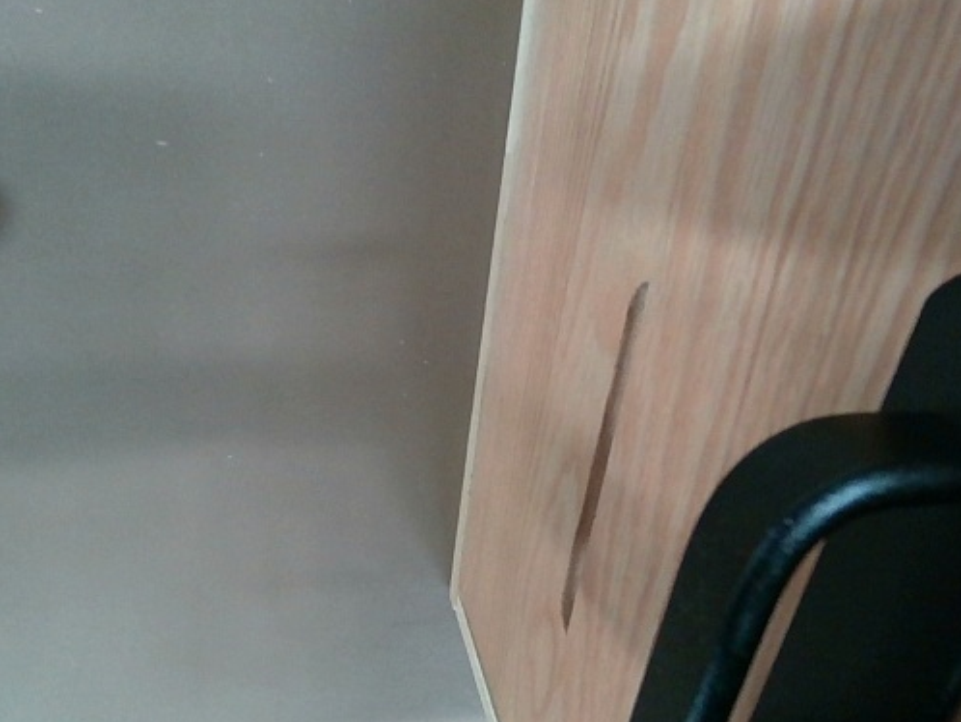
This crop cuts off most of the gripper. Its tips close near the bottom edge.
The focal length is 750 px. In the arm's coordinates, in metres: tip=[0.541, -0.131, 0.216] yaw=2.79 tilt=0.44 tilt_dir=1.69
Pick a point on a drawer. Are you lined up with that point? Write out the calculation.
Drawer: pixel (749, 340)
Going straight down, the gripper lands at: (335, 339)
Offset right in the picture ≈ 0.079 m
Offset up in the picture ≈ 0.068 m
Picture right, in the arm's axes = (cos(yaw), sin(yaw)) = (cos(2.79), sin(2.79)) = (-0.939, 0.344)
Picture up, in the arm's axes = (-sin(yaw), cos(yaw)) = (-0.344, -0.939)
Move = offset right × picture right + offset up × picture up = 0.079 × (-0.939, 0.344) + 0.068 × (-0.344, -0.939) = (-0.098, -0.037) m
New position = tip + move = (0.541, -0.131) + (-0.098, -0.037) = (0.443, -0.168) m
Length of the move = √((-0.098)² + (-0.037)²) = 0.105 m
Lined up (within 0.02 m)? 0.105 ≥ 0.02, so no
